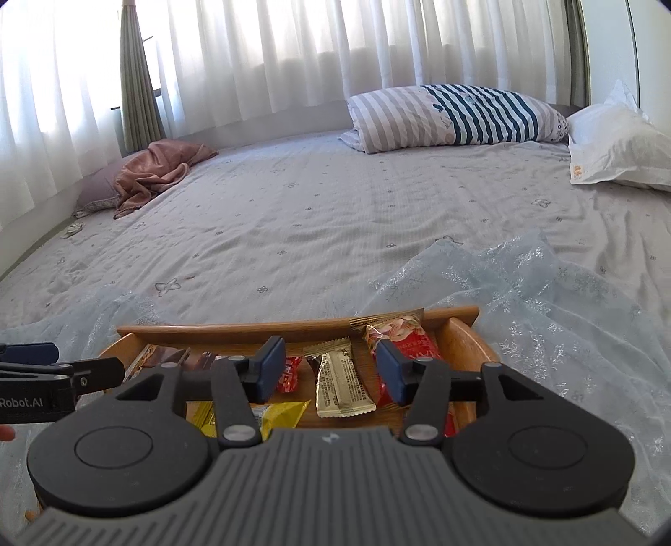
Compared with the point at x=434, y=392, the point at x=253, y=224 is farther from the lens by 0.468 m.
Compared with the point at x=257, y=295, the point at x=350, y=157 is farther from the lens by 0.553 m.
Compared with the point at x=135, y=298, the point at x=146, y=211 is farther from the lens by 0.399 m.
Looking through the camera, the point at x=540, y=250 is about 0.292 m away.
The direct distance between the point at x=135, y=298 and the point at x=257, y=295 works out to 0.178 m.
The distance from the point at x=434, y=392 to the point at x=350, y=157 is 0.919 m.
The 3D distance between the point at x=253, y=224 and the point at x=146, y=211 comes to 0.450 m.
